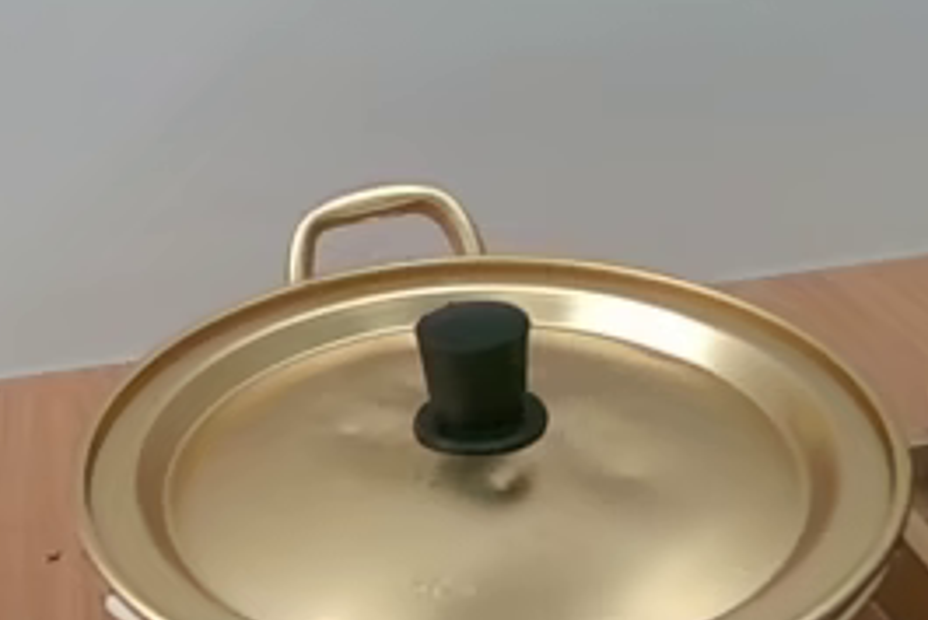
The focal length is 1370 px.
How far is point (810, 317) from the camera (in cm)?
47.6
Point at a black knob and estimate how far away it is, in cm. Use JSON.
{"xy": [481, 411], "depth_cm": 27.9}
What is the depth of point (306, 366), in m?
0.332
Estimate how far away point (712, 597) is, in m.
0.243
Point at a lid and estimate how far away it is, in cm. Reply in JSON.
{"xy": [411, 485], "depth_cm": 27.4}
